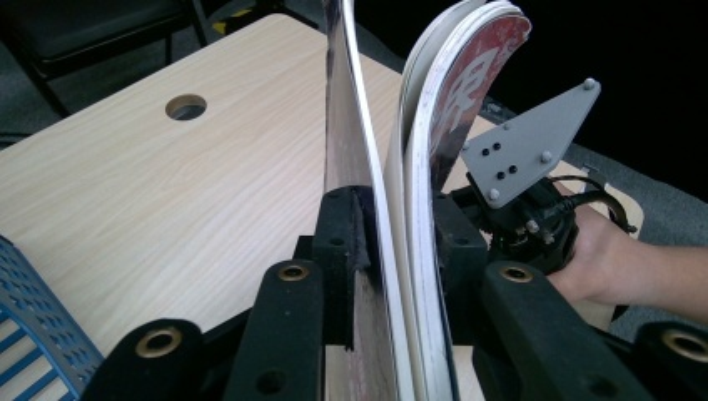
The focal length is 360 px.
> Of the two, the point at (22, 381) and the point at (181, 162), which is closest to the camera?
point at (22, 381)
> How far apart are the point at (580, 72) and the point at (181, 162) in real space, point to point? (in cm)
115.1
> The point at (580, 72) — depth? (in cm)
107.5
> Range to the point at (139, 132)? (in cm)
42.5
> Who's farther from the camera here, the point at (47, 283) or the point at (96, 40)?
point at (96, 40)
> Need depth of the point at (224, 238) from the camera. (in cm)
35.6
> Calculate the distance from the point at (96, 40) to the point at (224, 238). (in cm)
85.8
